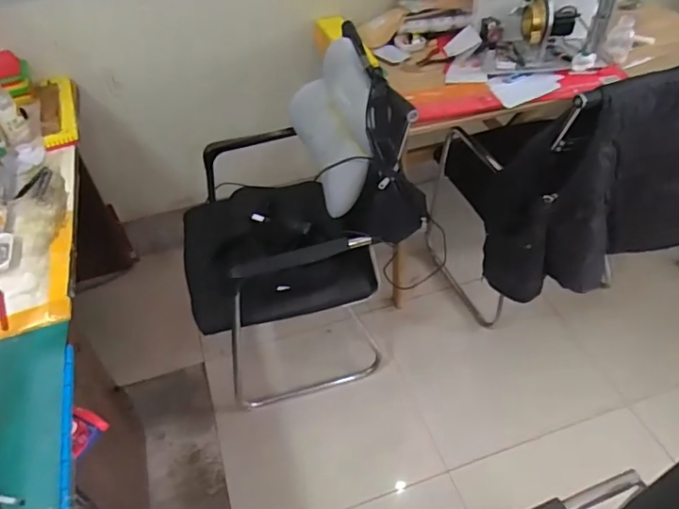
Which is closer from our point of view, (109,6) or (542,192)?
(542,192)

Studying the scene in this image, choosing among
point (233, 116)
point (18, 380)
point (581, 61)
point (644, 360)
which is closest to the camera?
point (18, 380)

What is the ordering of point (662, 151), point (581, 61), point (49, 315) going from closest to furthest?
point (49, 315) < point (662, 151) < point (581, 61)

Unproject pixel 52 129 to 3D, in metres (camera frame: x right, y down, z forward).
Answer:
(-0.734, -0.319, 1.344)

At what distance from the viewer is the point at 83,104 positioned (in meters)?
1.634

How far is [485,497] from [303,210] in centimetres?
92.1

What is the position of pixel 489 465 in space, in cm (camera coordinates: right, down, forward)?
(41.9, 58.7, 147.7)

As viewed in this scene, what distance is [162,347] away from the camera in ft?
5.576

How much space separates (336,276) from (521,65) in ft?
2.639

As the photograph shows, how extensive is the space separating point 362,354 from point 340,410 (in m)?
0.195

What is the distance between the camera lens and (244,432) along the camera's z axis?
5.001 feet

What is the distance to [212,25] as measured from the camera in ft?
5.707

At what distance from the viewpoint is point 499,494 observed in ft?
4.719

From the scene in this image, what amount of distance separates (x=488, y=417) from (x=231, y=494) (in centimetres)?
78.8

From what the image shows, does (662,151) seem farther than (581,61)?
No

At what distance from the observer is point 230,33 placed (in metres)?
1.769

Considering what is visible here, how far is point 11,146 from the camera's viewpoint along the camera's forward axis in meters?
1.323

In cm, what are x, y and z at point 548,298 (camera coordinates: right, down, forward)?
(67.3, 14.2, 171.1)

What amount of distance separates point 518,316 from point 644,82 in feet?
2.800

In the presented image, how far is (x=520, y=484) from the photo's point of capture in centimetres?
144.7

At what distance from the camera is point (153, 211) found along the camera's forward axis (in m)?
1.968

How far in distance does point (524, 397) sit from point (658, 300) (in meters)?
0.525

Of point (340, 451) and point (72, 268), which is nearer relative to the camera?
point (72, 268)
